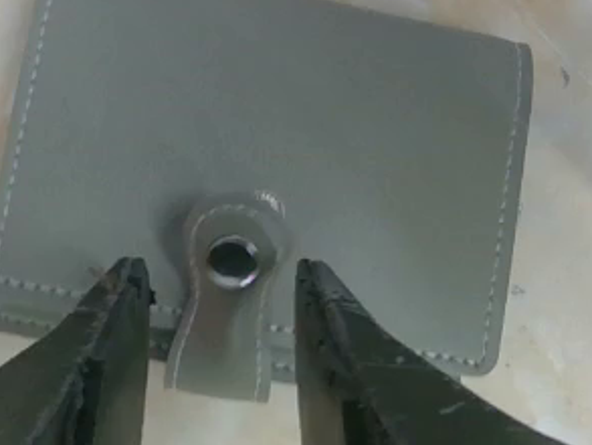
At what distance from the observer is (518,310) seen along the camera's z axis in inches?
8.03

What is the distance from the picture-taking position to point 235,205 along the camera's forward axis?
0.166m

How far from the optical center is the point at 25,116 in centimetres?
16.4

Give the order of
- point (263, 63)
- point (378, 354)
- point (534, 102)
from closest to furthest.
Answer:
point (378, 354) < point (263, 63) < point (534, 102)

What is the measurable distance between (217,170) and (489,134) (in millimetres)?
58

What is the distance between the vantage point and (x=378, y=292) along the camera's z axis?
0.577ft

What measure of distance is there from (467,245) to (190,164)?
2.30 inches

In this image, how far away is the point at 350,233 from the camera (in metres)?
0.175

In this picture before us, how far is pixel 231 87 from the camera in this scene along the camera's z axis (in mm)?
174

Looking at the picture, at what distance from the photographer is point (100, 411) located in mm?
85

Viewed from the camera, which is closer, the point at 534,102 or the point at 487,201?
the point at 487,201

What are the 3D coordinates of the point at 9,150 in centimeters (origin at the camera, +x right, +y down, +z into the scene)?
(-5.5, -1.4, 16.3)

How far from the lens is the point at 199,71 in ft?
0.566

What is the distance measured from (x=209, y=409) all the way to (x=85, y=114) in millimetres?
69

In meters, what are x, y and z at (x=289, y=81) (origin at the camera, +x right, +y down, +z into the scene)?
(-0.002, -0.029, 0.177)

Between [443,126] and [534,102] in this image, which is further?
[534,102]

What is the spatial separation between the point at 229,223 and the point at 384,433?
0.088 m

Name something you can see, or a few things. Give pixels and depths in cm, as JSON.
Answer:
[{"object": "card holder", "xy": [259, 120], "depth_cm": 17.4}]
